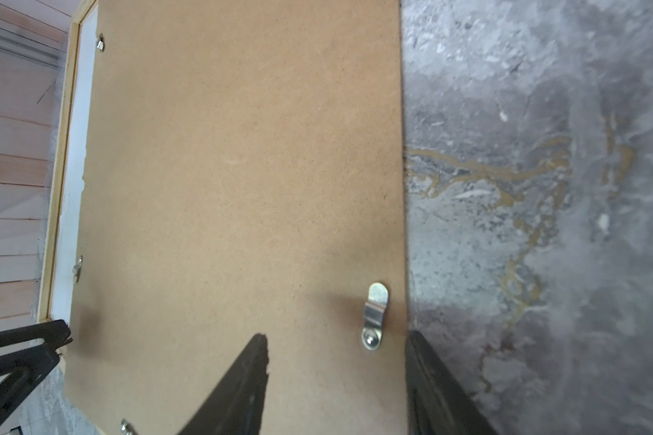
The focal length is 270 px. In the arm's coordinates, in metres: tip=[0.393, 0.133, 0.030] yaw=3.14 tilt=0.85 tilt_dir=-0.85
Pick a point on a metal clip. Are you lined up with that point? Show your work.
Metal clip: at (374, 316)
Spot straight below the gripper: (354, 335)
Gap right in the picture ≈ 0.008 m
Gap up in the picture ≈ 0.008 m
Picture right, in the arm's axes = (cos(yaw), sin(yaw)) = (cos(3.14), sin(3.14)) = (-1.000, 0.002)
Picture up, in the arm's axes = (-sin(yaw), cos(yaw)) = (-0.002, -1.000)
Move = gap right × picture right + gap up × picture up = 0.008 × (-1.000, 0.002) + 0.008 × (-0.002, -1.000) = (-0.008, -0.008) m
Target = tip + move = (0.393, 0.133) + (-0.008, -0.008) = (0.385, 0.125) m
Length of the move = √((-0.008)² + (-0.008)²) = 0.011 m
Lined up (within 0.02 m)? 0.011 < 0.02, so yes
